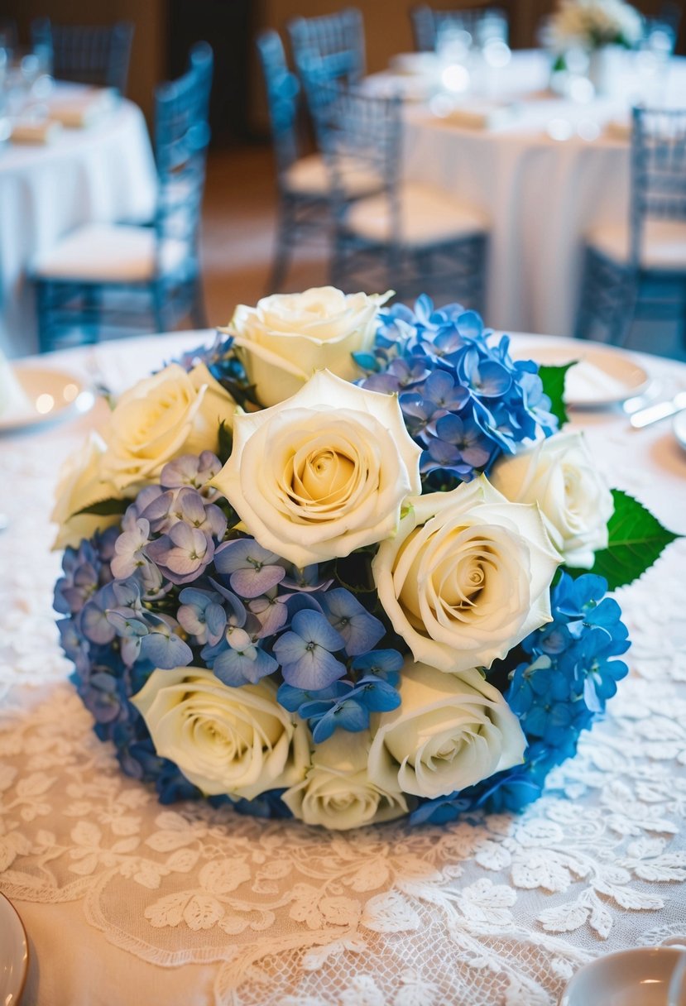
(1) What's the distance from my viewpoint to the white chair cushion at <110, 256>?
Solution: 3.448 m.
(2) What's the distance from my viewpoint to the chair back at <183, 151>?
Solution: 3.588 m.
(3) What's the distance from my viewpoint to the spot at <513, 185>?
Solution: 3.427 m.
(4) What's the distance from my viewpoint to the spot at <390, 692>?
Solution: 1.440 m.
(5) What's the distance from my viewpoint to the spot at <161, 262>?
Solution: 3.441 m.
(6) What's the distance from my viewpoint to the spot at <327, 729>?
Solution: 1.453 m.
